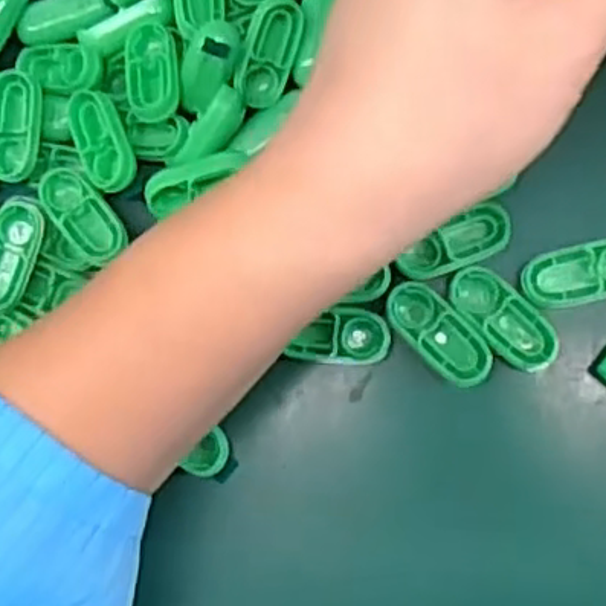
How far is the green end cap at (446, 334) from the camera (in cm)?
26.4
